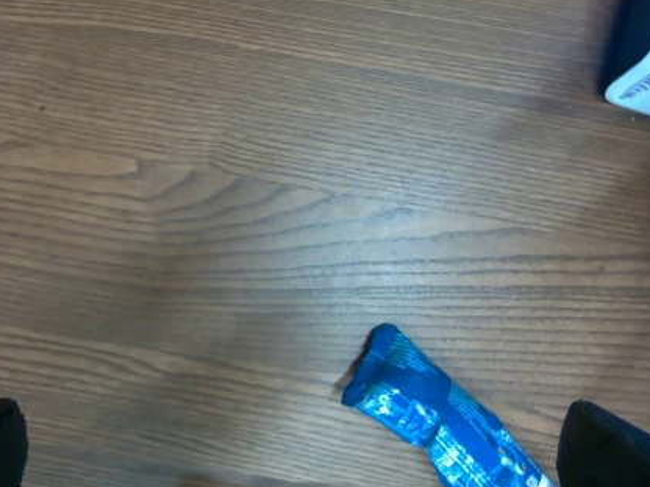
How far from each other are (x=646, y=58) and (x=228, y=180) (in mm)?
272

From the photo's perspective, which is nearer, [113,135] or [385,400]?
[385,400]

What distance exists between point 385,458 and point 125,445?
0.563ft

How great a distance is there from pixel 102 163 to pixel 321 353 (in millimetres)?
195

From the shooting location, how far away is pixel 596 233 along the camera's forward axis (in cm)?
36.8

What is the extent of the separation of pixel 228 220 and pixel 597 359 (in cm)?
27.1

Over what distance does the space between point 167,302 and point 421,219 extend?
0.180 metres

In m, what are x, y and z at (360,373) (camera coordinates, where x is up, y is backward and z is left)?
(-0.085, -0.330, -0.022)

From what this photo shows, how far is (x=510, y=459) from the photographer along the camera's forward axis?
0.319 metres

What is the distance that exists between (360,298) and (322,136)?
11.4 centimetres

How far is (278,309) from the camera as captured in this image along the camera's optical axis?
0.338 metres

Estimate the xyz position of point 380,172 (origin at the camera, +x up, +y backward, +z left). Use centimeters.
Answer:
(4.9, -35.3, -3.7)

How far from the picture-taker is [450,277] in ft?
1.160

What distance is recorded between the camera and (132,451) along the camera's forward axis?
1.052 feet

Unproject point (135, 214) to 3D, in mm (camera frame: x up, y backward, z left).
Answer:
(19, -331, 127)

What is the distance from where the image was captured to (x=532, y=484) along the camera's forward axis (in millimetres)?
320

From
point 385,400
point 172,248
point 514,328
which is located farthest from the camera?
point 514,328

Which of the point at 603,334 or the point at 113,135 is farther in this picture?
the point at 603,334

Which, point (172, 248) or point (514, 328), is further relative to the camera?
point (514, 328)

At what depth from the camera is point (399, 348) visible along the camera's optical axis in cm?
33.1

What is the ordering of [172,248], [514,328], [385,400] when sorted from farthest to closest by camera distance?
[514,328] > [172,248] > [385,400]

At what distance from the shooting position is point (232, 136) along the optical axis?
0.342m

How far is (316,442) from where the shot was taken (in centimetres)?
33.5
